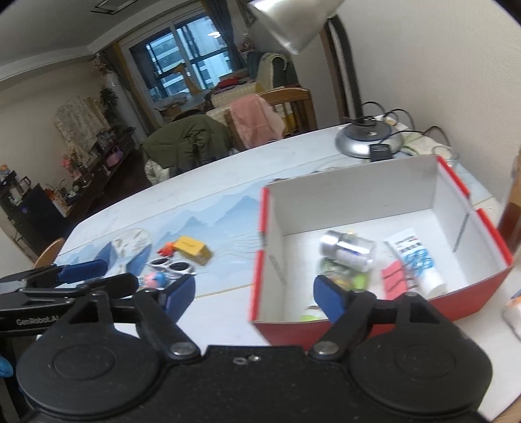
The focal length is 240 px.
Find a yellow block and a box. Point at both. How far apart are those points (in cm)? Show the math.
Yellow block: at (192, 249), depth ≈ 42.6 cm
Box: at (382, 198), depth ≈ 34.5 cm
Offset in the image plane ≈ 32.5 cm
Depth offset = 42.6 − 34.5 = 8.1 cm
Straight-line distance = √(offset in the image plane² + depth offset²) = √(32.5² + 8.1²) = 33.5 cm
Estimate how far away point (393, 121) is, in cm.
56.9
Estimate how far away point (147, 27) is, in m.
3.170
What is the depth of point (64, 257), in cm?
66.7
